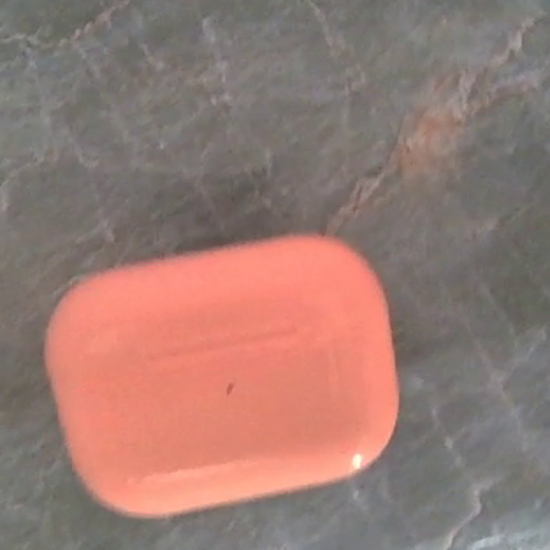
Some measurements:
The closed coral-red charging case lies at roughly 12cm from the camera.
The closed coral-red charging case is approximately 6cm in width.
